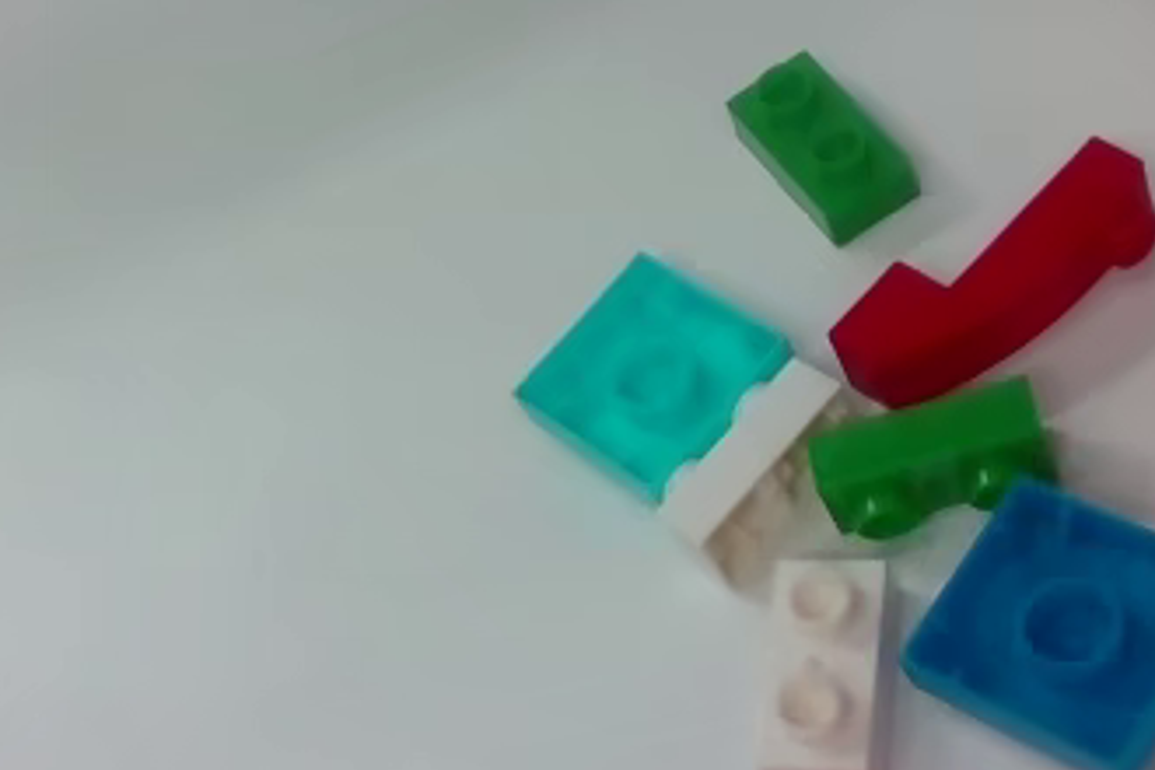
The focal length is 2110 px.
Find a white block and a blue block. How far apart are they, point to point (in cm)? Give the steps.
White block: pixel (831, 607), depth: about 29.8 cm
Blue block: pixel (1079, 624), depth: about 28.2 cm
Offset in the image plane: about 2.9 cm
Depth offset = 29.8 - 28.2 = 1.6 cm
Total distance = sqrt(offset in the image plane^2 + depth offset^2) = sqrt(2.9^2 + 1.6^2) = 3.3 cm
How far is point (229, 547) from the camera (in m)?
0.366
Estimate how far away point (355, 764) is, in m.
0.332
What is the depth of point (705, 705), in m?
0.311
